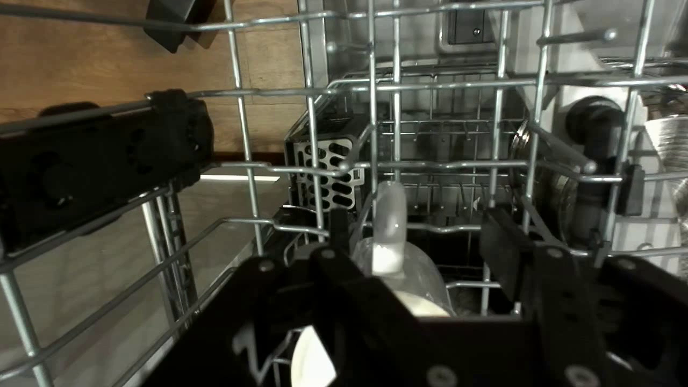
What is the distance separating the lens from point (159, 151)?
0.22 metres

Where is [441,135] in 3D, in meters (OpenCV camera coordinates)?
(0.152, -0.095, 0.632)

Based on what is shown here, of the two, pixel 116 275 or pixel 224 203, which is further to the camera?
pixel 224 203

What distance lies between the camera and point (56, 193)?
160 millimetres

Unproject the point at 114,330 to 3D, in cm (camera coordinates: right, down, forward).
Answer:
(-20.9, 12.3, 35.5)

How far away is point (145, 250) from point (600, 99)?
0.50 m

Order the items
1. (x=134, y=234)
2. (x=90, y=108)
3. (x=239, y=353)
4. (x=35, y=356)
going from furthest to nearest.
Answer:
(x=134, y=234), (x=90, y=108), (x=35, y=356), (x=239, y=353)

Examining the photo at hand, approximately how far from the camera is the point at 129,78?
3.075 feet

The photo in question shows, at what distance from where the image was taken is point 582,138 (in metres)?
0.22

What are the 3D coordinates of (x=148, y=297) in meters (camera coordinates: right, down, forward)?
(-0.202, 0.105, 0.401)

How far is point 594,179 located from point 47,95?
1.22 m

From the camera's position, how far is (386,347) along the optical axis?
0.08 m

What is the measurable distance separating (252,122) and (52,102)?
540mm

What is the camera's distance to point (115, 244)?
0.52 metres

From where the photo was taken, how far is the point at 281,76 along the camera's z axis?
33.99 inches

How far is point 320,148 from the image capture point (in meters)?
0.46

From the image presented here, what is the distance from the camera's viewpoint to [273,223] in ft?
0.90

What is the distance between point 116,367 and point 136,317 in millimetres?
65

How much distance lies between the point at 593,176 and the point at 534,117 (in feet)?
0.15

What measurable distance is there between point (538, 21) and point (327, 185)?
0.29m

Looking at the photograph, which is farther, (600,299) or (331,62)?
(331,62)

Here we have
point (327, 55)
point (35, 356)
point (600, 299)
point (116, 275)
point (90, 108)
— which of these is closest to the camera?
point (600, 299)

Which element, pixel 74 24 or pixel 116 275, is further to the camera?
pixel 74 24
